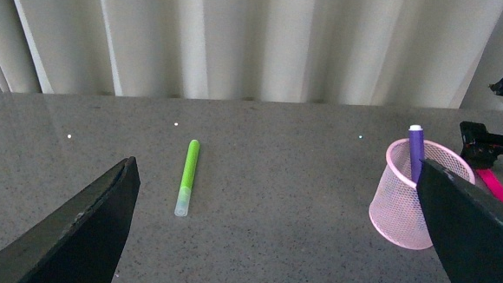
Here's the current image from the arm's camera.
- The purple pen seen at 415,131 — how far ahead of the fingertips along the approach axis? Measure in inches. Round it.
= 10
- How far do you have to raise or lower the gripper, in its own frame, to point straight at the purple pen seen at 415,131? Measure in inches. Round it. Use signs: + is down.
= +6
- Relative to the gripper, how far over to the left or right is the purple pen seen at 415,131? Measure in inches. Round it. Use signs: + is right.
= +8
